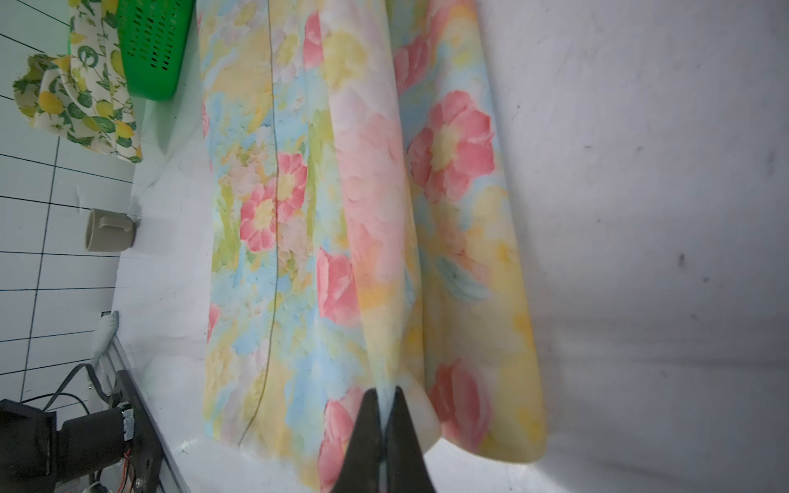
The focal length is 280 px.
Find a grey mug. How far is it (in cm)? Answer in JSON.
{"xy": [111, 226], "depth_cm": 43.3}
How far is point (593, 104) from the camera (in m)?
0.101
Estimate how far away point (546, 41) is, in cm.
11.2
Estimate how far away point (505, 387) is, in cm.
9.7
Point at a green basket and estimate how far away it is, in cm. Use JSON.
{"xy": [152, 21], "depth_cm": 35.5}
